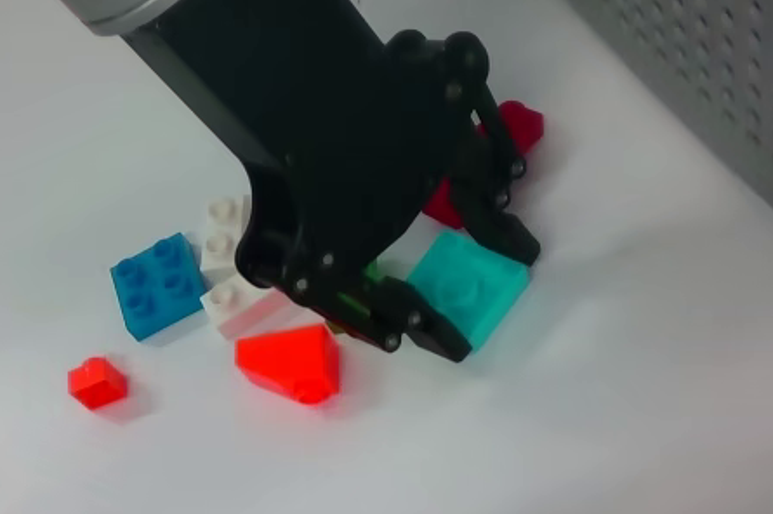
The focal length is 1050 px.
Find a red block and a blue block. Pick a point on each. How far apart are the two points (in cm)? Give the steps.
Red block: pixel (294, 363), depth ≈ 33.8 cm
Blue block: pixel (158, 285), depth ≈ 38.5 cm
Gap in the image plane ≈ 5.4 cm
Depth gap = 38.5 − 33.8 = 4.7 cm
Straight-line distance = √(gap in the image plane² + depth gap²) = √(5.4² + 4.7²) = 7.2 cm
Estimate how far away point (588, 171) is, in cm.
34.7
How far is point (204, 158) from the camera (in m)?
0.421
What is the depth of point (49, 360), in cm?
40.3
